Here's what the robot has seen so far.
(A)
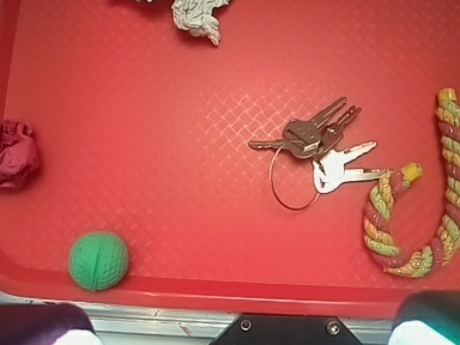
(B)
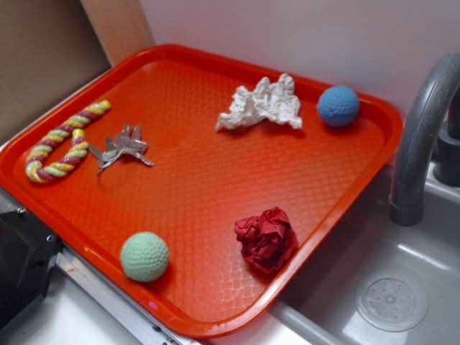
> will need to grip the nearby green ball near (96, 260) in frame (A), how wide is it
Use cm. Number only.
4.0
